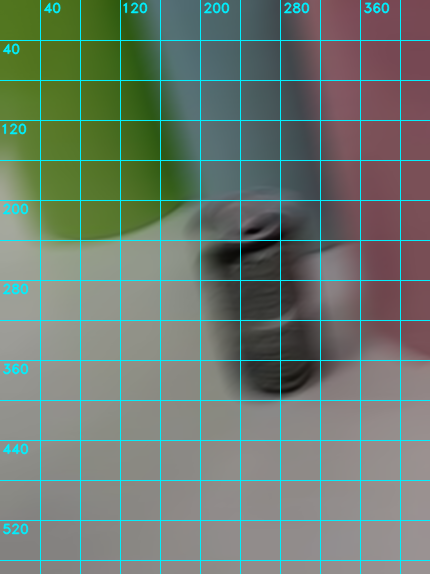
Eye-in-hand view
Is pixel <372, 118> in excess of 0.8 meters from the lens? No.
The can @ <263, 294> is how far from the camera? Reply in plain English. Depth: 0.445 meters.
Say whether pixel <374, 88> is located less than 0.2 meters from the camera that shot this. No.
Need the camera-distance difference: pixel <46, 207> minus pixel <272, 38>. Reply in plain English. Just about 0.176 meters.
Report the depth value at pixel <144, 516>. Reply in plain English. 0.439 meters or so.
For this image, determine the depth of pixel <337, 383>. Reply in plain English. Around 0.483 meters.
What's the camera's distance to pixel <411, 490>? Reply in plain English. 0.409 meters, roughly.
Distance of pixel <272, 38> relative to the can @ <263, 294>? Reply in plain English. ~0.171 meters
